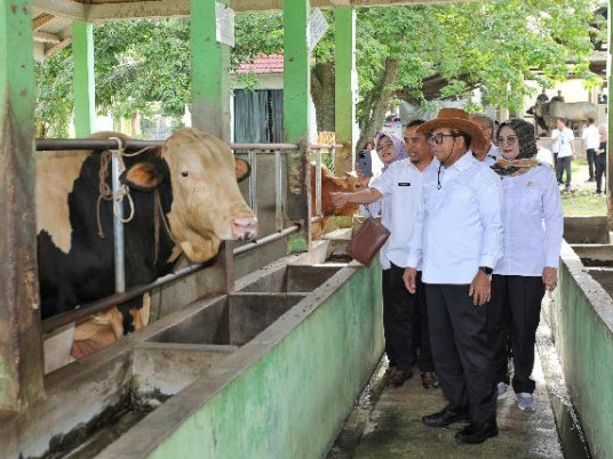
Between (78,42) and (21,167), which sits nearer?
(21,167)

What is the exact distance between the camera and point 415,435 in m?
5.31

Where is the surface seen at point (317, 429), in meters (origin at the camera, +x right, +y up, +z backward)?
(0.06, -1.11, -4.71)

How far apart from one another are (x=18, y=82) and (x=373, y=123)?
15138 millimetres

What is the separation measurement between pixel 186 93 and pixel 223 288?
1070 centimetres

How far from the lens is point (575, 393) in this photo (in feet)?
18.8

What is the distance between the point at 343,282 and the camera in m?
5.77

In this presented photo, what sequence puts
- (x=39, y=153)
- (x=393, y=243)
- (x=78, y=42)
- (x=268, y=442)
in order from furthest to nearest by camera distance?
(x=78, y=42) > (x=393, y=243) > (x=39, y=153) > (x=268, y=442)

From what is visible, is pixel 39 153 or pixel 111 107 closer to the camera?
pixel 39 153

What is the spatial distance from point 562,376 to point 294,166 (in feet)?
10.6

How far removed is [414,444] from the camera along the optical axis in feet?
16.9

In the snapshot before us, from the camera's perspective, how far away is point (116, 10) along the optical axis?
11848 millimetres

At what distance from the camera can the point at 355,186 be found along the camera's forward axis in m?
9.60

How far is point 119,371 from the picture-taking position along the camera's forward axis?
4.23 m

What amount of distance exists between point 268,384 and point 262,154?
4.68 m

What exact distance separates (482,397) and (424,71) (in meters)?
12.2

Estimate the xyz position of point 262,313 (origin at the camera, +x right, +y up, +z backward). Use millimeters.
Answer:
(-303, -579, -5845)

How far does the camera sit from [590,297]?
17.1ft

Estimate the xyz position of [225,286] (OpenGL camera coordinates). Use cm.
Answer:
(-56, -40, -593)

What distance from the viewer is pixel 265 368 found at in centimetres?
377

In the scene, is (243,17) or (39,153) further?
(243,17)

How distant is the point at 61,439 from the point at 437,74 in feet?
60.7

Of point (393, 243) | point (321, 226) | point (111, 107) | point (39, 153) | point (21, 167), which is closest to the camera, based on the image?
point (21, 167)
